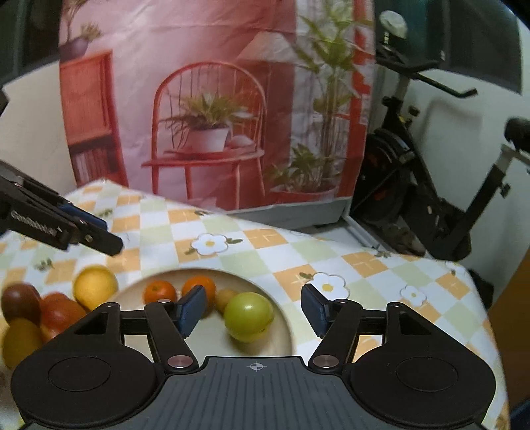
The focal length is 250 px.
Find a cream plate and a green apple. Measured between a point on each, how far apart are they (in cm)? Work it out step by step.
Cream plate: pixel (285, 327), depth ≈ 21.3 cm
Green apple: pixel (248, 316), depth ≈ 20.2 cm
Offset across the image ≈ 3.7 cm
Depth offset = 21.3 - 20.2 = 1.1 cm
Straight-line distance = sqrt(offset across the image^2 + depth offset^2) = sqrt(3.7^2 + 1.1^2) = 3.9 cm
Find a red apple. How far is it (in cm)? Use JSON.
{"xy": [58, 313], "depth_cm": 17.0}
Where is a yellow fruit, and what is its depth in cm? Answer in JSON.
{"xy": [95, 286], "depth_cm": 21.7}
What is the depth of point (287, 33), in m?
0.684
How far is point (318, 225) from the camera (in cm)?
129.8
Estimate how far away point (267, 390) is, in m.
0.048
